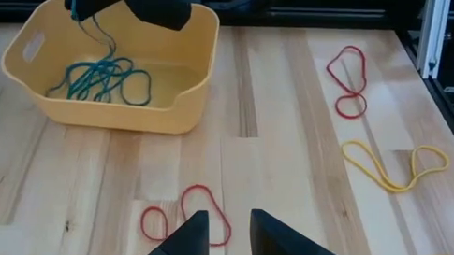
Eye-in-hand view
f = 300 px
[request] wrist camera vertical offset from the gripper's centerline to the shallow yellow-orange plastic bin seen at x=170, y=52
[reply] Up 6.7 centimeters
[request] Determine whether the shallow yellow-orange plastic bin is positioned to the right of the gripper in the frame. (yes/no)
[reply] No
